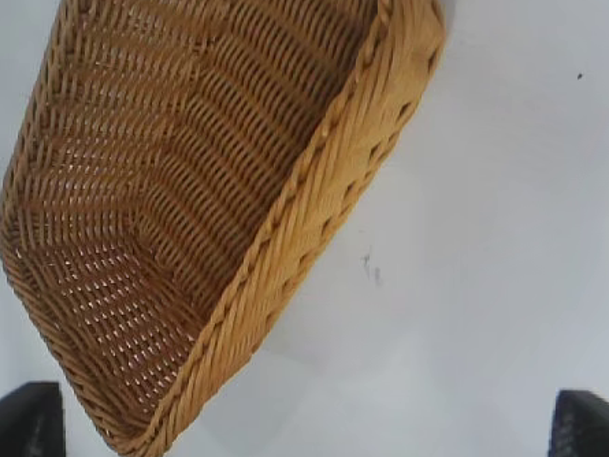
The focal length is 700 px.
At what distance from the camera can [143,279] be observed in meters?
0.419

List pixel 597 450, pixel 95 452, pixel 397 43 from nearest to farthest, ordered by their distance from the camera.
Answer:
pixel 597 450 < pixel 397 43 < pixel 95 452

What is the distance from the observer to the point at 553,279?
0.940 ft

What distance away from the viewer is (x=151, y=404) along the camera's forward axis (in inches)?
14.20

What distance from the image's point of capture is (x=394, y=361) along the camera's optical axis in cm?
33.6

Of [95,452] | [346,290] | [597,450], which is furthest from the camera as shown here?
[95,452]

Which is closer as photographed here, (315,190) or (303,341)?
(315,190)

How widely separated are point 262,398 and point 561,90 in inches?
8.89

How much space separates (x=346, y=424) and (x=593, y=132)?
0.604 feet

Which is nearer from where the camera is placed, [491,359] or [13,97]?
[491,359]

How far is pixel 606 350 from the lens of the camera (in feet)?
0.902

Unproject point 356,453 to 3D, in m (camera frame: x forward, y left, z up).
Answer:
(0.354, -0.026, -0.114)

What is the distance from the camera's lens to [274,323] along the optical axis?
0.376 m

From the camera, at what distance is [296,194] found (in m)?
0.273

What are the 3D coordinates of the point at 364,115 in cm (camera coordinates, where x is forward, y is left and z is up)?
(25.8, -2.2, 4.1)

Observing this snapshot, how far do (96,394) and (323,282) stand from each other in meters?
0.128

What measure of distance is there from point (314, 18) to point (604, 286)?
186mm

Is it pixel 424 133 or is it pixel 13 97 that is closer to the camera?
pixel 424 133

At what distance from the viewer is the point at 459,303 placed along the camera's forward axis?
0.313 metres

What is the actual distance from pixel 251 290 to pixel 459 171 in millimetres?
106

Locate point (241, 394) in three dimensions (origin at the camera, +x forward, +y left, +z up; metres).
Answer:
(0.403, 0.036, -0.096)

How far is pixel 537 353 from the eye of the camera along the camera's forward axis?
29.2 centimetres

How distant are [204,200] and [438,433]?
0.184 meters
